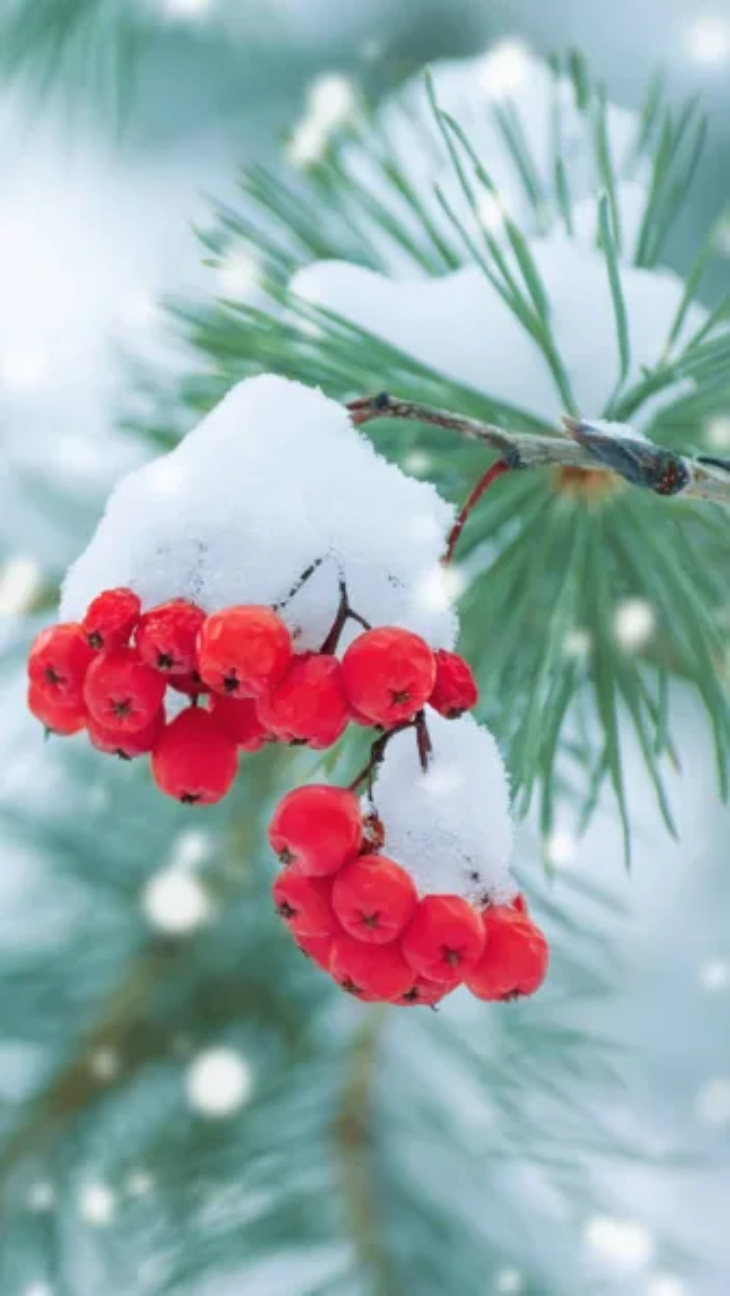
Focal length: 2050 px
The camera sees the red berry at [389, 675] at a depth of 18.5 cm.
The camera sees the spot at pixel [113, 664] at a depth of 19.4 cm.
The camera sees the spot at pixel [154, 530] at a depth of 19.9 cm.
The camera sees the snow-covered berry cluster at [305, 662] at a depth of 19.1 cm.
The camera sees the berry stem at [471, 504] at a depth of 19.8 cm.
